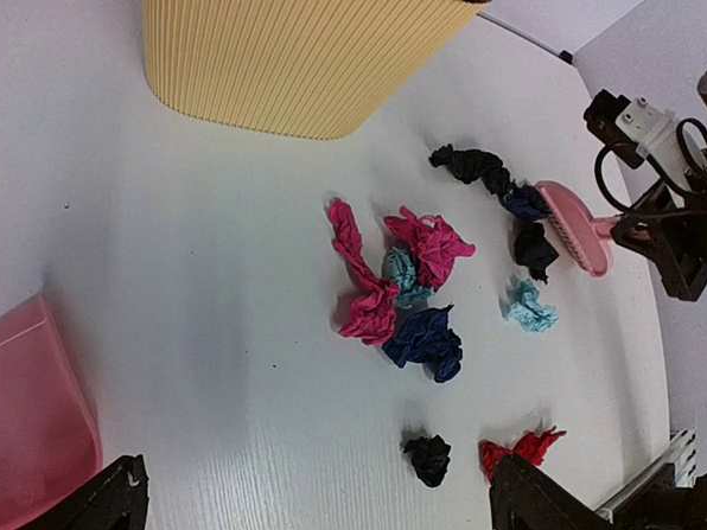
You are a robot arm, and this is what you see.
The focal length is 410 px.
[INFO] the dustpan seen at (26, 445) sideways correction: Left 17.8 cm
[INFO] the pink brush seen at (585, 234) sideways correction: Right 25.2 cm
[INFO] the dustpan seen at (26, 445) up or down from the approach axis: Down
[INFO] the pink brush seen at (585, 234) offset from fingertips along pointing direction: 25.1 cm
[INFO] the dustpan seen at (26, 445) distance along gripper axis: 6.3 cm
